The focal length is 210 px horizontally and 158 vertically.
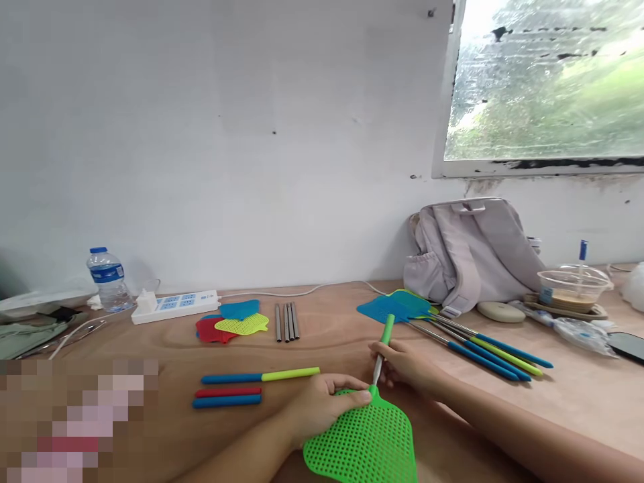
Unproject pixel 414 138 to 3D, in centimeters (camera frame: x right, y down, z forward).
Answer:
(26.2, -39.7, 67.4)

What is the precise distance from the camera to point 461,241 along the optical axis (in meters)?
0.627

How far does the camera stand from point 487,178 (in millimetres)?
774

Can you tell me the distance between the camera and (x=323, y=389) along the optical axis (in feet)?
0.885

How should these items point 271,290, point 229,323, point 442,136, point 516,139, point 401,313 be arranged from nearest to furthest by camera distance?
point 229,323, point 401,313, point 271,290, point 442,136, point 516,139

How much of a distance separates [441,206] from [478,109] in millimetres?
7977

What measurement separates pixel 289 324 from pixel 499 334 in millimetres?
429

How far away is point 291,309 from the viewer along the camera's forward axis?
54.4cm

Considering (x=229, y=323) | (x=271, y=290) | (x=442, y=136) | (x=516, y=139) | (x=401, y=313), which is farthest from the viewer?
(x=516, y=139)

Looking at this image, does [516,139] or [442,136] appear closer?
[442,136]

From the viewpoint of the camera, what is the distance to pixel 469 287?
0.542 m

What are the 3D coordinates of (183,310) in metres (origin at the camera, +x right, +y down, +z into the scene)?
(-0.355, 0.233, 0.499)

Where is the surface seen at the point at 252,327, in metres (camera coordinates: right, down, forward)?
(-0.157, 0.252, 0.455)

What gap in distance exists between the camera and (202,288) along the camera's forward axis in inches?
24.46

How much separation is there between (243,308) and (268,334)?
0.142 m

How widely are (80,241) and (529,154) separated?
1503 millimetres

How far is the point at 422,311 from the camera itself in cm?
53.8

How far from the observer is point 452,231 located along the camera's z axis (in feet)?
2.105

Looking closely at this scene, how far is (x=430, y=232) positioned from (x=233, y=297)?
610 millimetres

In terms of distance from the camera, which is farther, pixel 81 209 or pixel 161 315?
pixel 81 209

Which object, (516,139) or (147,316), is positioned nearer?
(147,316)

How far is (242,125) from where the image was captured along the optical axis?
0.543 metres

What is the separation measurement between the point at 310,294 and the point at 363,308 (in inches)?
6.15
